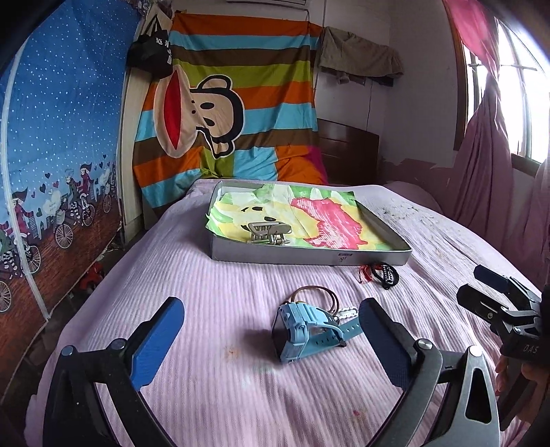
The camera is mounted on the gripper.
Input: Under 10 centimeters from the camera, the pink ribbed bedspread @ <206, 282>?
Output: No.
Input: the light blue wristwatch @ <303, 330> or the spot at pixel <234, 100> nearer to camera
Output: The light blue wristwatch @ <303, 330>.
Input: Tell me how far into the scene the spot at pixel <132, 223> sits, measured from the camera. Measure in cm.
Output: Around 119.5 centimeters.
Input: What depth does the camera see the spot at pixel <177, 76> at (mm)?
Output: Around 1006 millimeters.
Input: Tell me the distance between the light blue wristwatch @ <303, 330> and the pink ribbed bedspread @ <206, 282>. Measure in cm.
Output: Around 11.1 centimeters.
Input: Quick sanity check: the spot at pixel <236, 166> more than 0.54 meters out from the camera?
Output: Yes.
